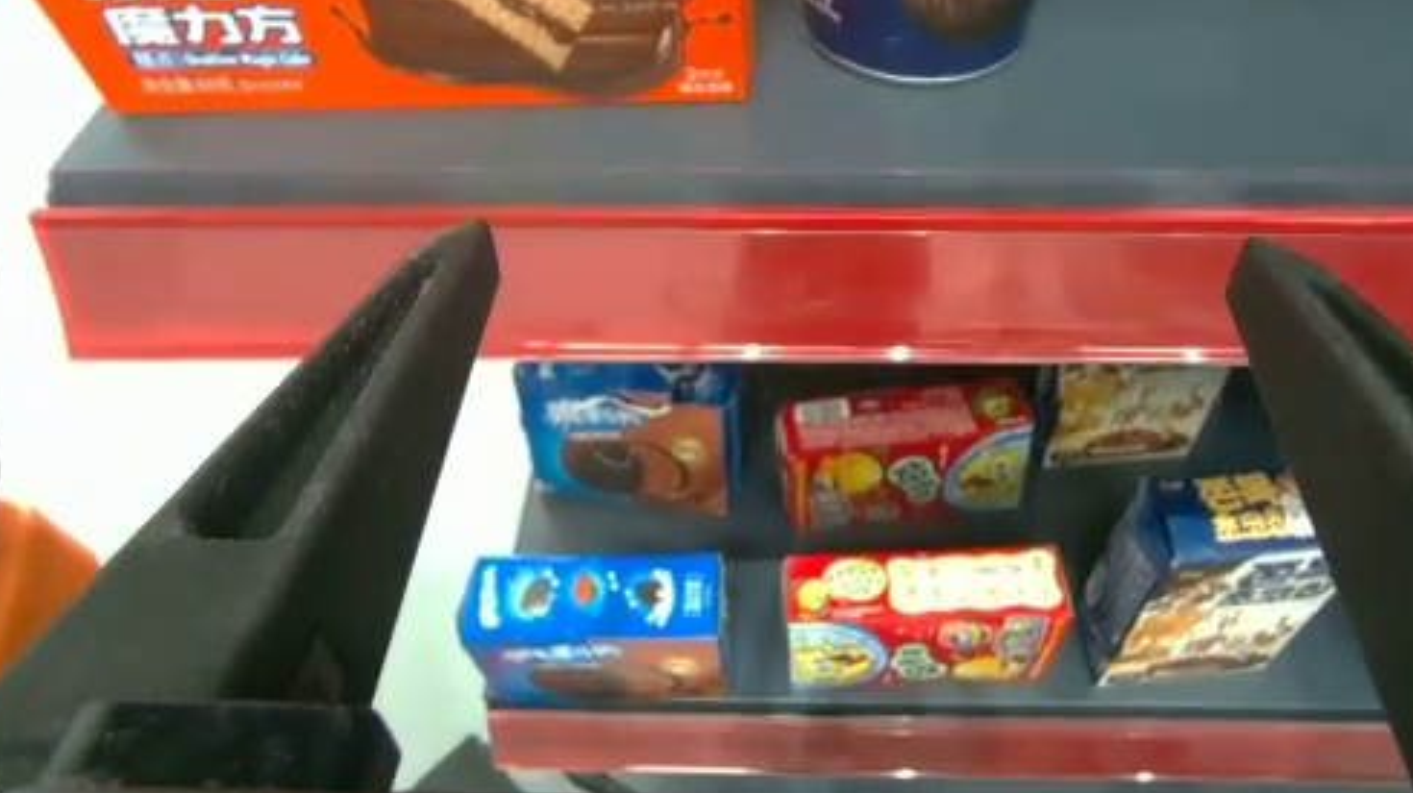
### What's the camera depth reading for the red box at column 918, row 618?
0.482 meters

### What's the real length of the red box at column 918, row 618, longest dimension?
0.146 meters

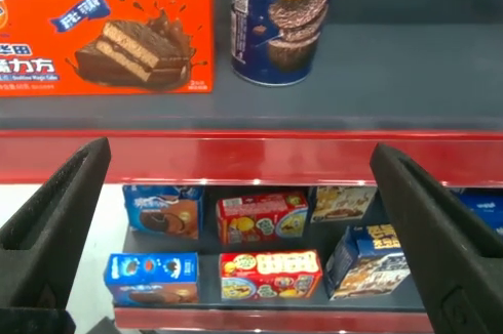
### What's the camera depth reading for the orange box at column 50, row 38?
0.216 meters

